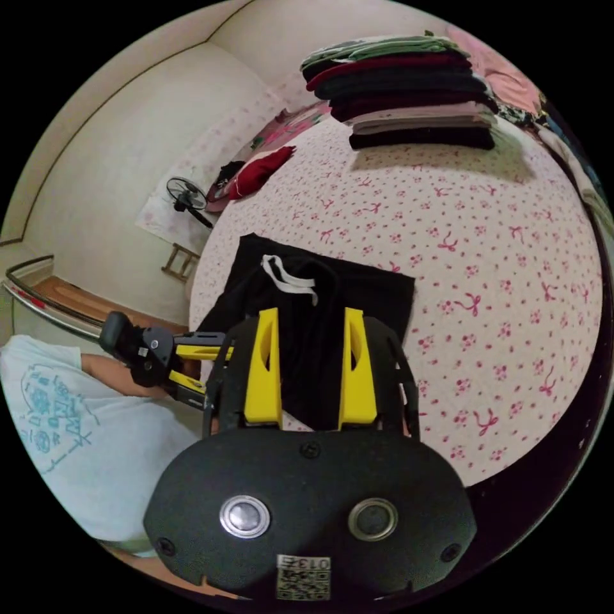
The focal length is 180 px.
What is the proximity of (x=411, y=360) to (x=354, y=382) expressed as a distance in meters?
0.16

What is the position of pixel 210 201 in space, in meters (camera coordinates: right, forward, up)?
(-1.140, 1.674, 1.276)

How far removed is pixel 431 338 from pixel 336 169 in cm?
48.7

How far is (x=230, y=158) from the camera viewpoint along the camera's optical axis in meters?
1.64

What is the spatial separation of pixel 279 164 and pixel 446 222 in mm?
747

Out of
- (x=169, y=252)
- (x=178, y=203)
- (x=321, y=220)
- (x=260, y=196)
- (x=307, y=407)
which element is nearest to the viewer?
(x=307, y=407)

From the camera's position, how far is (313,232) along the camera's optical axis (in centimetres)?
36.4

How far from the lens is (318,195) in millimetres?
403

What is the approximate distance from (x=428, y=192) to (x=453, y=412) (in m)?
0.34

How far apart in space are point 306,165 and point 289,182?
88mm

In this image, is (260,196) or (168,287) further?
(168,287)

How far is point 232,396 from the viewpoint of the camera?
0.07 metres

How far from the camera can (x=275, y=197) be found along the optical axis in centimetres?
53.8

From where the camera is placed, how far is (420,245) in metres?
0.22

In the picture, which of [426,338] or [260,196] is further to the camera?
[260,196]

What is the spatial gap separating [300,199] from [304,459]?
0.54 meters

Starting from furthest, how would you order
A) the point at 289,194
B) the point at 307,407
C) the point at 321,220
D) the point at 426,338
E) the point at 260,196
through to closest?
1. the point at 260,196
2. the point at 289,194
3. the point at 321,220
4. the point at 307,407
5. the point at 426,338

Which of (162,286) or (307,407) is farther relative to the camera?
(162,286)

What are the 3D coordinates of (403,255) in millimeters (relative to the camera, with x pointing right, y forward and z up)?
(142, 237, 82)

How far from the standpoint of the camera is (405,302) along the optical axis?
209 millimetres

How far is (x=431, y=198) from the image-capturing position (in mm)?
229

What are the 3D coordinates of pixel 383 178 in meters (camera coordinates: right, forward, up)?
(0.162, 0.301, 0.282)

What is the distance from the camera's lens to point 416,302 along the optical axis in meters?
0.21
